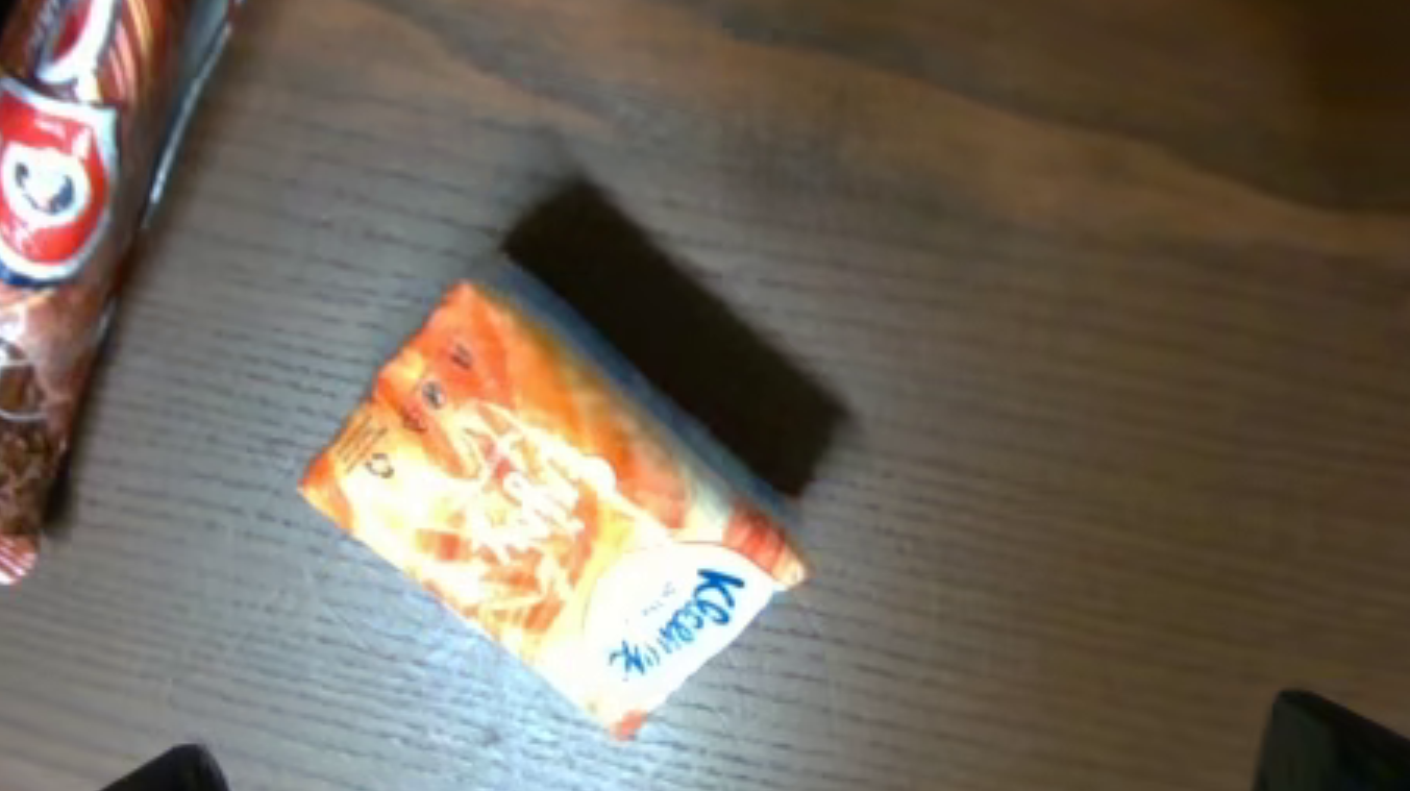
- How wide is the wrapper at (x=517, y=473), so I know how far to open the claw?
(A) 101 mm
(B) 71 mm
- (B)
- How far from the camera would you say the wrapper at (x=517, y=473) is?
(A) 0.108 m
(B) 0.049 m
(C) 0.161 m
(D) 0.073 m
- (C)
